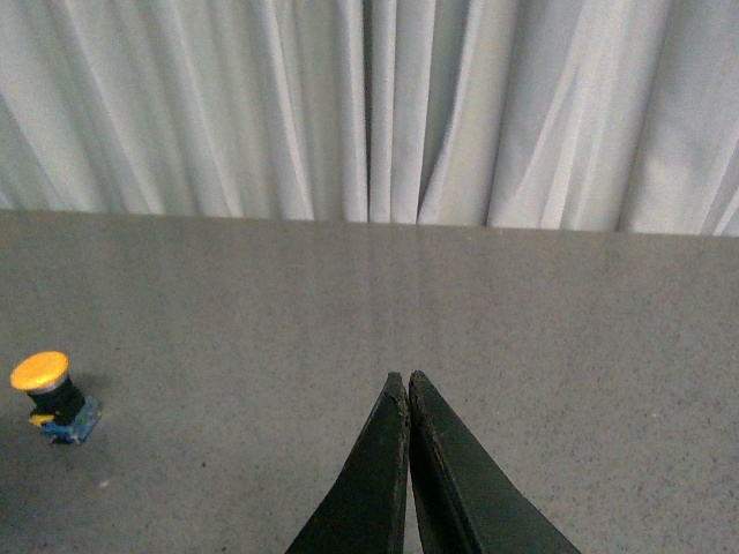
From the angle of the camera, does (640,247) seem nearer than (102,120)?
Yes

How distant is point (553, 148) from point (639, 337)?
0.250 metres

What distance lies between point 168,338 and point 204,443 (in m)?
0.156

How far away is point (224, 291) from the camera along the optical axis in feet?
1.810

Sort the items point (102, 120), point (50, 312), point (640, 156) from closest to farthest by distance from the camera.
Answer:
1. point (50, 312)
2. point (640, 156)
3. point (102, 120)

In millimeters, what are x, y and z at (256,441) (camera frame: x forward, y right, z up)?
(362, -89, -126)

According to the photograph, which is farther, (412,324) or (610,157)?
(610,157)

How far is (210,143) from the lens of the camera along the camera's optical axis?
66.8 cm

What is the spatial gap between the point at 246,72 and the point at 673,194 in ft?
1.899

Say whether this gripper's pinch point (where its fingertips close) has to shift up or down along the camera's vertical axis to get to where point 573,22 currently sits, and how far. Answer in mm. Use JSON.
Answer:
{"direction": "up", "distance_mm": 292}

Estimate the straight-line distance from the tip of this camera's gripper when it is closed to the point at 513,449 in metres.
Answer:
0.285

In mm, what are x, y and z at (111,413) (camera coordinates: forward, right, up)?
(393, -222, -113)

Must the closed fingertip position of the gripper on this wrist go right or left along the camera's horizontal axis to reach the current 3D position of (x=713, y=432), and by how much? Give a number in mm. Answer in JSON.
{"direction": "right", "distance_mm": 258}

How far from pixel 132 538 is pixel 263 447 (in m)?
0.102

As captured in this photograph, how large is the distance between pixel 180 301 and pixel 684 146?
0.624 m

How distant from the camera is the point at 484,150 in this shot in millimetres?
609

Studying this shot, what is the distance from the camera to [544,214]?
0.630 metres

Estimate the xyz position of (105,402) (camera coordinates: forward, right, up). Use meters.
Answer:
(0.405, -0.235, -0.106)

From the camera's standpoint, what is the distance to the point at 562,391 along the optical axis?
1.294ft

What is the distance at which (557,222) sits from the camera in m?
0.637

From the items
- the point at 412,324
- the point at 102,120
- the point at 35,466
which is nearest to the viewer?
the point at 35,466

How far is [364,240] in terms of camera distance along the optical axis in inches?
25.70

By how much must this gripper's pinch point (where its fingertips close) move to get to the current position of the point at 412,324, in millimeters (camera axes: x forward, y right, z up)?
(382, 37, -22)

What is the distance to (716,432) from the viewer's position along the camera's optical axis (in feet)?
1.158

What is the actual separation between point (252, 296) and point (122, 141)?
0.357 meters

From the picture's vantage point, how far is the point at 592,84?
525 mm
